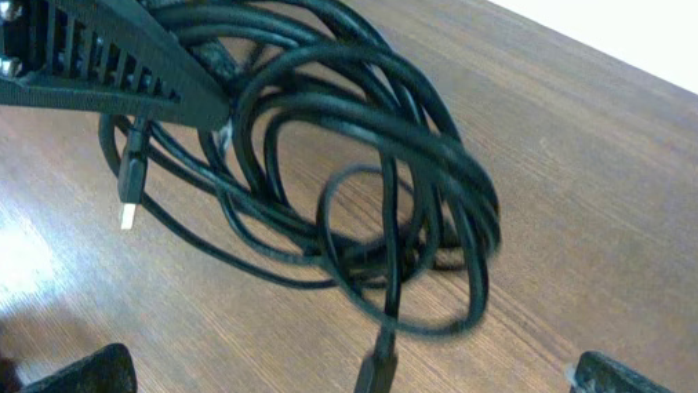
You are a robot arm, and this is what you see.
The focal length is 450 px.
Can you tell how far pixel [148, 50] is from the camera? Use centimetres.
About 12.9 cm
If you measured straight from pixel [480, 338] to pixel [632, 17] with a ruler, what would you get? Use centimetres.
About 45.3 cm
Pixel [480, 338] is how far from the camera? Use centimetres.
About 39.6 cm
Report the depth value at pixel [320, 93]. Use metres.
About 0.131 m
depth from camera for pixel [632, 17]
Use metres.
About 0.554 m
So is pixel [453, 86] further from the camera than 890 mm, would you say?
No
